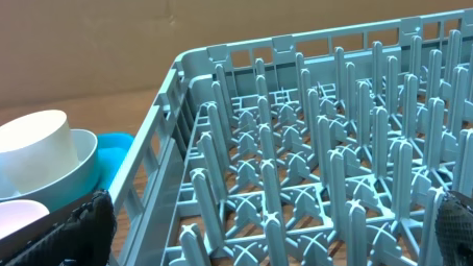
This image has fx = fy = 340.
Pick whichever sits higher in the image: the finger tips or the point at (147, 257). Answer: the finger tips
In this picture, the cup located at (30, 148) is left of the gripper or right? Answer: left
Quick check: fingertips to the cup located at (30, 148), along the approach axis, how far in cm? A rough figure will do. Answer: 20 cm
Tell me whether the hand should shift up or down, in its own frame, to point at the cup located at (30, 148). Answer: down
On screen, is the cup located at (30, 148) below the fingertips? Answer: no
